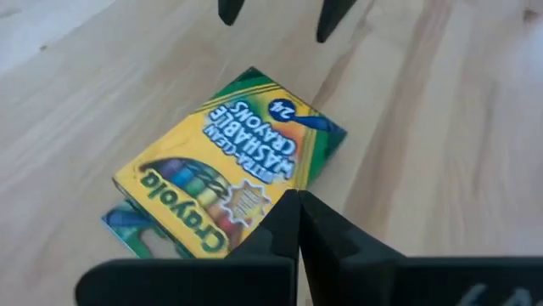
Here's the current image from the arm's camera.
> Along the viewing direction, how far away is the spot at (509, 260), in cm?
3.5
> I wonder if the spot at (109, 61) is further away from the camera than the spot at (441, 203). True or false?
true
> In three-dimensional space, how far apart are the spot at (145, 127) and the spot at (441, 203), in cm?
19.1
